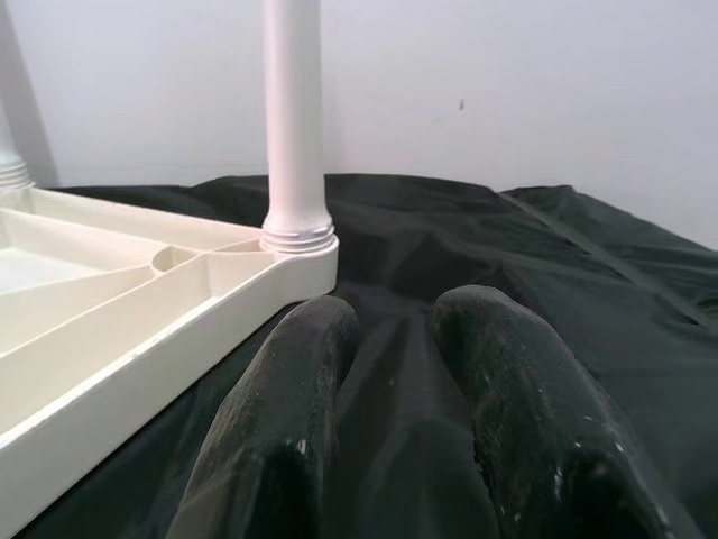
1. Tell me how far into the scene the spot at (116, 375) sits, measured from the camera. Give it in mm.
163
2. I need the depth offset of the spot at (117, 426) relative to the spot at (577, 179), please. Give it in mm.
-315
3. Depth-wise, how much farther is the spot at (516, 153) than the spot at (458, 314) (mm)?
385
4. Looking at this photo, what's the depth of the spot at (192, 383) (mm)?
202
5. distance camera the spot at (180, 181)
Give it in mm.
450
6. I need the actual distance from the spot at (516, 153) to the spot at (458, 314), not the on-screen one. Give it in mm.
432
